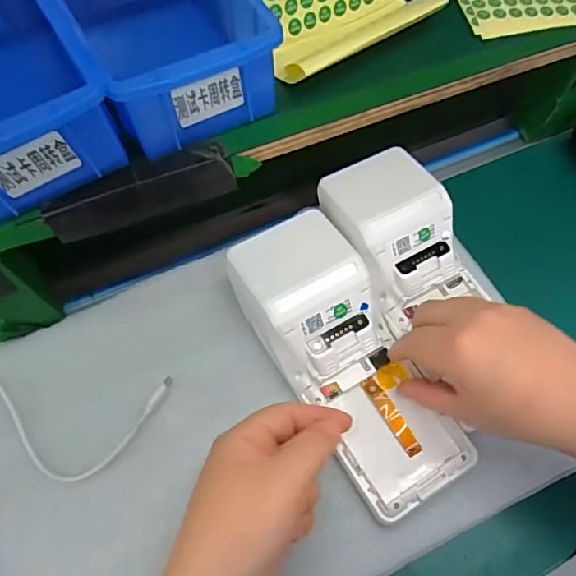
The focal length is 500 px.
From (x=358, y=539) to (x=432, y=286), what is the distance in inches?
7.08

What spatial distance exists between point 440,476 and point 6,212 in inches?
11.31

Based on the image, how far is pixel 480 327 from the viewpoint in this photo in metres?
0.251

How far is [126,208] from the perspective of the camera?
1.029 ft

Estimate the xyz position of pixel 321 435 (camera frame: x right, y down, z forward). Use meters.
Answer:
(0.019, 0.080, 0.258)

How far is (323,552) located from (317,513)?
0.024 meters

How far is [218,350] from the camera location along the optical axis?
14.35 inches

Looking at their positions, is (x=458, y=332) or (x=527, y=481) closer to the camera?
(x=458, y=332)

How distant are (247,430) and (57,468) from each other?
13.9cm

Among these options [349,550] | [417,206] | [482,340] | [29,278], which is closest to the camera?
[482,340]

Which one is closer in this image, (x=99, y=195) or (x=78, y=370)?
(x=99, y=195)

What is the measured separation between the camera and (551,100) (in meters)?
0.416

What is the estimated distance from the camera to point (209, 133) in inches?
12.32

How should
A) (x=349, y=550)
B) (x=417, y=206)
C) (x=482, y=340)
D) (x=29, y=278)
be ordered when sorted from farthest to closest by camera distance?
(x=29, y=278) > (x=417, y=206) > (x=349, y=550) > (x=482, y=340)

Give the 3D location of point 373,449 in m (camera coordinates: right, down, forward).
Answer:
(0.059, 0.110, 0.322)

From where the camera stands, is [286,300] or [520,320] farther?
[286,300]

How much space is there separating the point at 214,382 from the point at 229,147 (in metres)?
0.155

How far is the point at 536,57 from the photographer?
1.175 ft

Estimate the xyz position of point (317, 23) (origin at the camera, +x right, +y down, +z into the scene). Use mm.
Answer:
(24, -173, 359)

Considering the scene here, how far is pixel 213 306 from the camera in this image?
38.0 cm

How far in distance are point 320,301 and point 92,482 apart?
7.20 inches

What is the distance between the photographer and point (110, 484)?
0.318 meters

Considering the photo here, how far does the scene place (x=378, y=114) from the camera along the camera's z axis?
337 millimetres
